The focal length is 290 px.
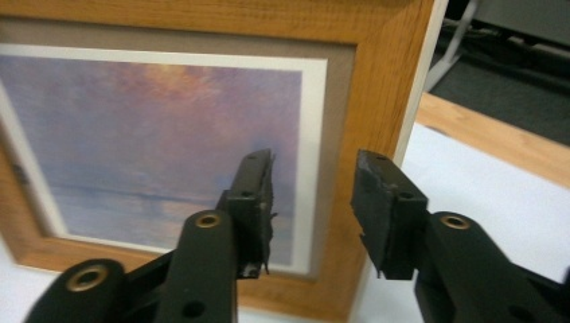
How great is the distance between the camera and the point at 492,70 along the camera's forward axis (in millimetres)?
1504

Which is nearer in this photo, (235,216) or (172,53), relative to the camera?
(235,216)

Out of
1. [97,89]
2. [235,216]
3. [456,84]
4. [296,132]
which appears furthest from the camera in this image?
[456,84]

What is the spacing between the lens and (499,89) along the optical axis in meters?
1.401

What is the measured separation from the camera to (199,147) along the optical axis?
5.11 inches

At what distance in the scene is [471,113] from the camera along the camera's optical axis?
1.216ft

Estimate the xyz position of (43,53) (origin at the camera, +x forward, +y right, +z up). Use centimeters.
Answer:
(12.8, -10.6, 4.8)

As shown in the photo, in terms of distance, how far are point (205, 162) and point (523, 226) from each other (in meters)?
0.270

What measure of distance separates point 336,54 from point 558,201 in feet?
0.930

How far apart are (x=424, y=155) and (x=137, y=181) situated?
26.3 cm

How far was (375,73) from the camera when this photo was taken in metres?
0.113

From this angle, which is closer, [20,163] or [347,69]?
[347,69]

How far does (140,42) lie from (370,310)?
212 millimetres

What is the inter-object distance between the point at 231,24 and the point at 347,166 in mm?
70

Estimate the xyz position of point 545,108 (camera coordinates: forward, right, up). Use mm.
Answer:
(1305, 1172, 237)

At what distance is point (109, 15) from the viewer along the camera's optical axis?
115 millimetres

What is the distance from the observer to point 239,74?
0.122 metres

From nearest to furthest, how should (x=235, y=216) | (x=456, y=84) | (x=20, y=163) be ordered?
(x=235, y=216)
(x=20, y=163)
(x=456, y=84)

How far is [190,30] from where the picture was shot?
0.115 metres

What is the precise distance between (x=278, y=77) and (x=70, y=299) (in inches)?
3.84

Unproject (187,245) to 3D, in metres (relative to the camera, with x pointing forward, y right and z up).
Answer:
(0.062, -0.021, -0.018)

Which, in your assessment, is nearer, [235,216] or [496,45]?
[235,216]

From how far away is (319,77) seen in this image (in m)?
0.118
